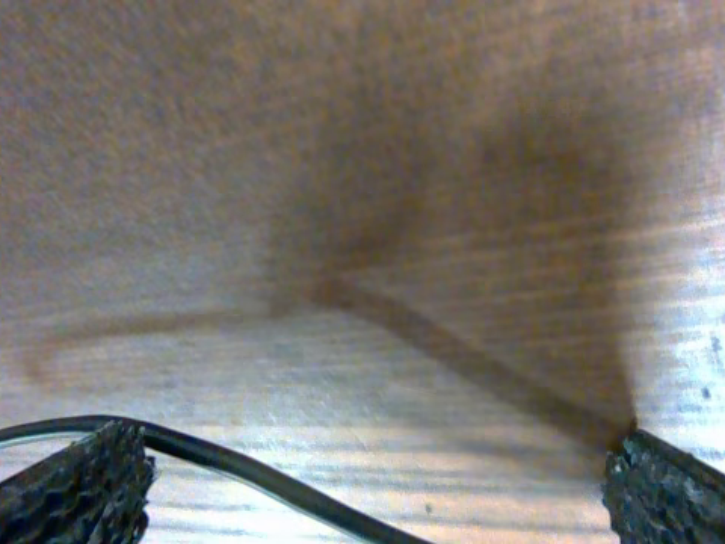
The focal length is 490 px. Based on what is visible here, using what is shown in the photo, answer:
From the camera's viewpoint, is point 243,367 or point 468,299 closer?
point 468,299

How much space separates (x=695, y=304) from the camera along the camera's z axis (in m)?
0.082

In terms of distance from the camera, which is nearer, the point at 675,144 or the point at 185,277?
the point at 675,144

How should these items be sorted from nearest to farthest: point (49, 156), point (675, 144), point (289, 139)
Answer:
point (675, 144) < point (289, 139) < point (49, 156)

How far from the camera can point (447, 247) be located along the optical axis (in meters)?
0.094

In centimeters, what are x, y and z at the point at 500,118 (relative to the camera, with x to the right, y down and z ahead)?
(2.4, -2.7, 8.4)

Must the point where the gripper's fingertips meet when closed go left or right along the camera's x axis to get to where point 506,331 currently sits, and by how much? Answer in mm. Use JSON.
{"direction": "right", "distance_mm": 24}

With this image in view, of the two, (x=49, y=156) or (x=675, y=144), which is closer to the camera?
(x=675, y=144)

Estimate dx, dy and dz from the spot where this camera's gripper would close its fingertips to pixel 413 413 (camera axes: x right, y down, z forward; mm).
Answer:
(7, -3, 14)

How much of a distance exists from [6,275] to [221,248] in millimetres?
72

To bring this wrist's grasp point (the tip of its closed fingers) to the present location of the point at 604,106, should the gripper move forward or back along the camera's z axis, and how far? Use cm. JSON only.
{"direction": "back", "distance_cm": 1.7}

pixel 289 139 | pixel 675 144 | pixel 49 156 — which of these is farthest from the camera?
pixel 49 156

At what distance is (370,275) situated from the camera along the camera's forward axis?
0.101 metres

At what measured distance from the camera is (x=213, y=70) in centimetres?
9.9

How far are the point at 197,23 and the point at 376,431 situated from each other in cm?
9.4

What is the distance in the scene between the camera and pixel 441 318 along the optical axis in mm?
99

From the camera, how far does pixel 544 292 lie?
9.1 centimetres

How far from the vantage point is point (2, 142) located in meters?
0.123

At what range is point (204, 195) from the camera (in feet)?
0.356

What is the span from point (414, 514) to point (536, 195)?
81 millimetres

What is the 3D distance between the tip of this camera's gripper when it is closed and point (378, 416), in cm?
1.7

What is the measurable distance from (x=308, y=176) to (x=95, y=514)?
2.75 inches

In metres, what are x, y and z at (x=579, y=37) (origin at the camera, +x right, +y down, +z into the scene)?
(0.035, -0.037, 0.076)

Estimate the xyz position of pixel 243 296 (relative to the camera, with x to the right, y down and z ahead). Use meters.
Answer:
(-0.027, 0.006, 0.114)

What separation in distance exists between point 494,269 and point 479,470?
0.047 meters

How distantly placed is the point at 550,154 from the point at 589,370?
0.138 feet

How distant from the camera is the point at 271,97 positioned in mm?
96
